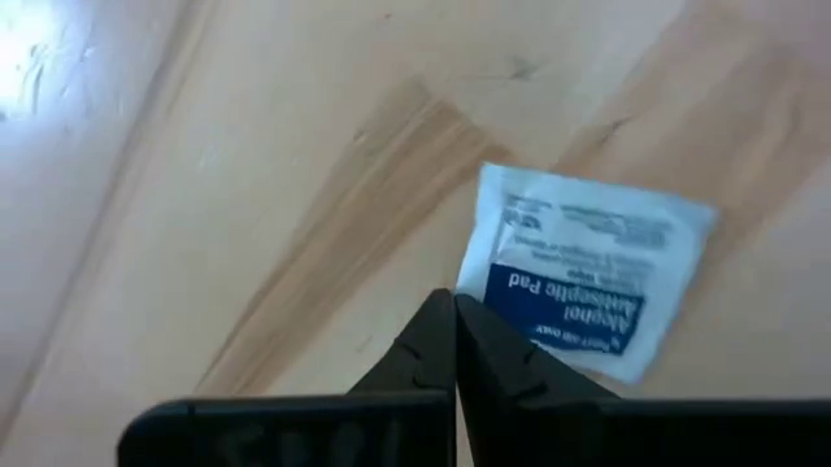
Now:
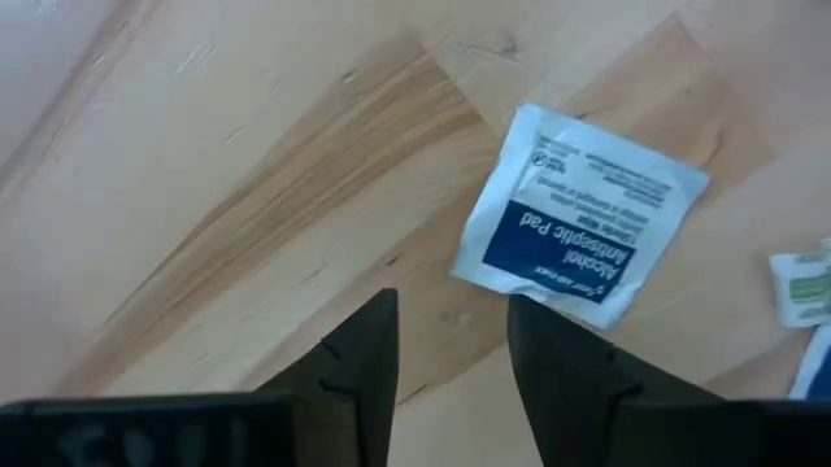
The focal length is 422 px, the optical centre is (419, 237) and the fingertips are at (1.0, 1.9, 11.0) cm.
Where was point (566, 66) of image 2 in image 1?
[589, 76]
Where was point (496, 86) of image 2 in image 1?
[515, 113]
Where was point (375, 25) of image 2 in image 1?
[377, 80]
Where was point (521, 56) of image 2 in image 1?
[536, 75]
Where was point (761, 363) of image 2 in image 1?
out of view
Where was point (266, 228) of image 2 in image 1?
[307, 308]
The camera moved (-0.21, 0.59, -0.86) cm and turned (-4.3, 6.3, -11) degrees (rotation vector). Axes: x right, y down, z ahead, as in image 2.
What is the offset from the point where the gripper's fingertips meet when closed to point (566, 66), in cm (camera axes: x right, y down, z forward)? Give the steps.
In image 1: (589, 76)
Lens distortion: small
Corrected for the turn = (589, 76) rotated by (4.3, -6.3, 11) degrees = (571, 77)
Shift in y = 77 - 66 = 11 px
Pixels from centre = 77 - 237 = -160 px
Depth = (focal length * move down - pixels from centre * move ahead) / shift = (422 * 0.59 - (-160) * (-0.86)) / 11 = (248.98 - 137.6) / 11 = 111.38 / 11 = 10.1 cm
Right of the camera = (x - centre x) * depth / focal length = (566 - 419) * 10.1 / 422 = 3.5 cm
Down from the camera = (y - centre y) * depth / focal length = (66 - 237) * 10.1 / 422 = -4.1 cm
From the fingertips = (right, down, depth) - fingertips = (3.5, -4.1, 10.1) - (1.0, 1.9, 11.0) = (2.5, -6.0, -0.9) cm
Would the fingertips close on that exact spot? no
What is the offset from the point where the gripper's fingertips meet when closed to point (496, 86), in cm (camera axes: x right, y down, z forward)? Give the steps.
In image 1: (515, 113)
Lens distortion: small
Corrected for the turn = (515, 113) rotated by (4.3, -6.3, 11) degrees = (494, 98)
Shift in y = 98 - 86 = 12 px
Pixels from centre = 98 - 237 = -139 px
Depth = (focal length * move down - pixels from centre * move ahead) / shift = (422 * 0.59 - (-139) * (-0.86)) / 12 = (248.98 - 119.54) / 12 = 129.44 / 12 = 10.8 cm
Right of the camera = (x - centre x) * depth / focal length = (496 - 419) * 10.8 / 422 = 2.0 cm
Down from the camera = (y - centre y) * depth / focal length = (86 - 237) * 10.8 / 422 = -3.9 cm
From the fingertips = (right, down, depth) - fingertips = (2.0, -3.9, 10.8) - (1.0, 1.9, 11.0) = (1.0, -5.8, -0.2) cm
Would the fingertips close on that exact spot? no
